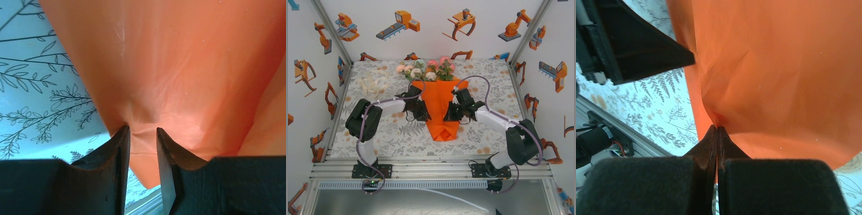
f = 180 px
To center on the paper at (179, 67), the arm must translate right.
